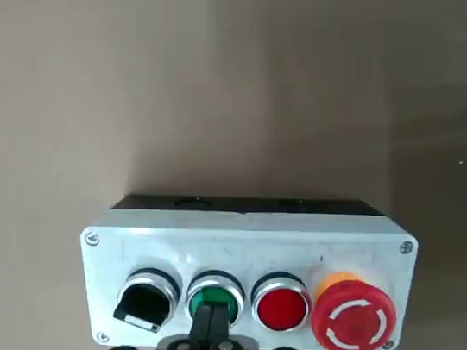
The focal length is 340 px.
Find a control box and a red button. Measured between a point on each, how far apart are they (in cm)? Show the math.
Control box: at (311, 275), depth ≈ 16.8 cm
Red button: at (355, 314), depth ≈ 15.1 cm
Offset across the image ≈ 2.2 cm
Depth offset = 16.8 - 15.1 = 1.7 cm
Total distance = sqrt(offset across the image^2 + depth offset^2) = sqrt(2.2^2 + 1.7^2) = 2.8 cm
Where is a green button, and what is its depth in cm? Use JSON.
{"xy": [212, 295], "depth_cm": 16.2}
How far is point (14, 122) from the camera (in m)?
0.214
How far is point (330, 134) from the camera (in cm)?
21.5
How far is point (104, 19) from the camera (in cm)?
19.7
